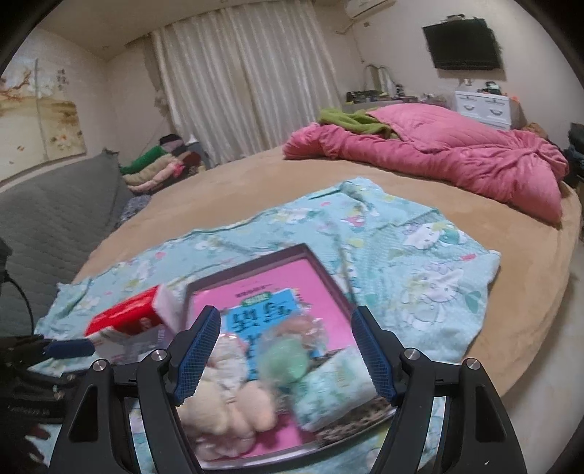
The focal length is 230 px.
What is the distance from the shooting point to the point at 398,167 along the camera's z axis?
62.9cm

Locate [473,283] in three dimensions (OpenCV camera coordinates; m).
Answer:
(0.243, 0.044, 0.220)

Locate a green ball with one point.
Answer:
(288, 359)

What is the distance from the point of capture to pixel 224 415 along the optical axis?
139 millimetres

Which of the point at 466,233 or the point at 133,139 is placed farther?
the point at 133,139

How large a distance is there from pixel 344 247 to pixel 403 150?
49.8 cm

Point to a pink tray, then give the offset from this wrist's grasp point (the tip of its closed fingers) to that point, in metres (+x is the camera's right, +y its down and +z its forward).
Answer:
(292, 277), offset (0.006, 0.008, 0.230)

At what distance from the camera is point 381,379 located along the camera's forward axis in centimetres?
6.9

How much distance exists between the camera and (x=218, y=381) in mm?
185

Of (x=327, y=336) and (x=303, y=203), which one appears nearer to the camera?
(x=327, y=336)

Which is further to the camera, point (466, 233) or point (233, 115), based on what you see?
point (233, 115)

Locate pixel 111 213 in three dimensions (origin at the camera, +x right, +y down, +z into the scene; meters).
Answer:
(-1.198, -0.243, 1.172)

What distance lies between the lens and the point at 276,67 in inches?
86.45

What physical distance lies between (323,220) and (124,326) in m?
0.439

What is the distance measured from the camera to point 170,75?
1.843 m

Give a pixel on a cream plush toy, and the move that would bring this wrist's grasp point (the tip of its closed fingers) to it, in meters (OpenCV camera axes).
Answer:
(234, 397), offset (-0.051, 0.101, 0.043)

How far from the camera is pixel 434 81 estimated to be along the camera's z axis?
4.815 feet

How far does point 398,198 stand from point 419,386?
0.484 metres

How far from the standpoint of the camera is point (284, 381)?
18.0 centimetres

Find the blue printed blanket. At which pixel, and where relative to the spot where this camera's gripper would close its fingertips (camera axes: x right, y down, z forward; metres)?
(420, 263), offset (0.200, -0.016, 0.172)

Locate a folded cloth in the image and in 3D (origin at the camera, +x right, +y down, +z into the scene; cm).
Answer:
[336, 387], at (3.8, 10.8, 15.2)

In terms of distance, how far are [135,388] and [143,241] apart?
2.713ft
